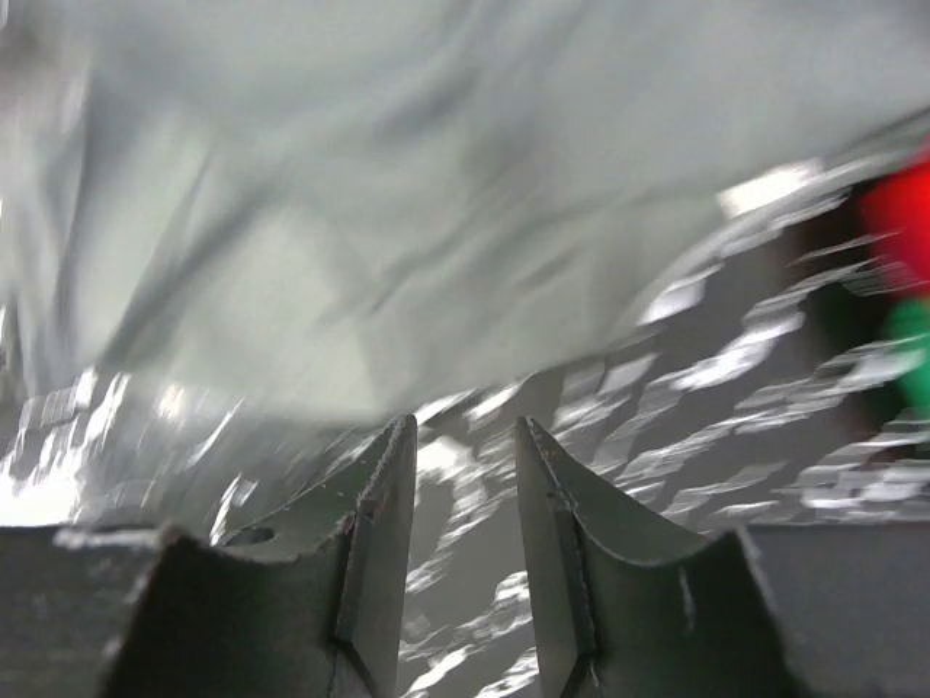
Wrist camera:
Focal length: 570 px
how much do we shift the wrist sideways to center the fingers on the grey cloth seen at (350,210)
Tell me briefly.
Just about 5.1 cm left.

How far must the end effector move forward until its tips are level with the grey cloth? Tell me briefly.
The grey cloth is 13.1 cm ahead.

